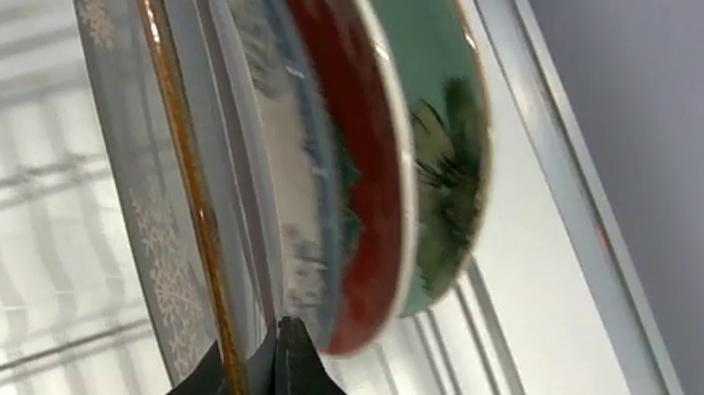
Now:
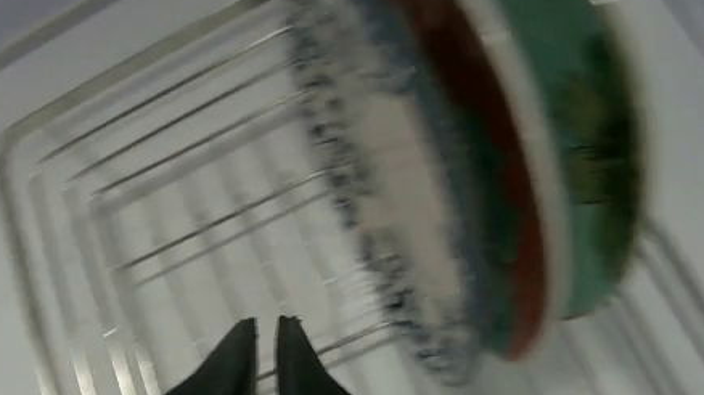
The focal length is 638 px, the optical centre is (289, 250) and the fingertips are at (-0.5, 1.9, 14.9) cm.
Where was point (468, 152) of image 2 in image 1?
[336, 162]
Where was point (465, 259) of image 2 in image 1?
[323, 262]
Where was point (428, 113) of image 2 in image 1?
[308, 117]
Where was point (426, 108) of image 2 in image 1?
[307, 111]
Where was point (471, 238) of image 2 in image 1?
[331, 243]
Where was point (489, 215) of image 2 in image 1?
[342, 224]
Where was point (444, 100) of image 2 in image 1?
[322, 106]
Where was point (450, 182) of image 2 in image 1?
[316, 188]
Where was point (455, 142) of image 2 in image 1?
[328, 150]
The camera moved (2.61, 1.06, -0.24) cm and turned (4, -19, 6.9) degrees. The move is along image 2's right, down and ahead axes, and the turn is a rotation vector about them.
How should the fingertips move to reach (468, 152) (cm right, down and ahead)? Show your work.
In image 1: (336, 162)
Lens distortion: small
Corrected for the turn = (336, 162) rotated by (-4, 19, -6.9) degrees = (551, 183)
Shift in x = 551 − 468 = 83 px
Pixels from centre = 551 − 289 = 262 px
Depth = (focal length × move right − pixels from centre × move ahead) / shift = (638 × 2.61 − 262 × (-0.24)) / 83 = (1665.18 − (-62.88)) / 83 = 1728.06 / 83 = 20.8 cm
Right of the camera = (x − centre x) × depth / focal length = (468 − 289) × 20.8 / 638 = 5.8 cm
Down from the camera = (y − centre y) × depth / focal length = (152 − 250) × 20.8 / 638 = -3.2 cm
From the fingertips = (right, down, depth) − fingertips = (5.8, -3.2, 20.8) − (-0.5, 1.9, 14.9) = (6.3, -5.1, 5.9) cm
Is that point where the fingertips would close? no
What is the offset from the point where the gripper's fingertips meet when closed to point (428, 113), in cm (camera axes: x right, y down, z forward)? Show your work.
In image 1: (308, 117)
Lens distortion: small
Corrected for the turn = (308, 117) rotated by (-4, 19, -6.9) degrees = (513, 142)
Shift in x = 513 − 428 = 85 px
Pixels from centre = 513 − 289 = 224 px
Depth = (focal length × move right − pixels from centre × move ahead) / shift = (638 × 2.61 − 224 × (-0.24)) / 85 = (1665.18 − (-53.76)) / 85 = 1718.94 / 85 = 20.2 cm
Right of the camera = (x − centre x) × depth / focal length = (428 − 289) × 20.2 / 638 = 4.4 cm
Down from the camera = (y − centre y) × depth / focal length = (113 − 250) × 20.2 / 638 = -4.3 cm
From the fingertips = (right, down, depth) − fingertips = (4.4, -4.3, 20.2) − (-0.5, 1.9, 14.9) = (4.9, -6.2, 5.3) cm
Is that point where the fingertips would close? no
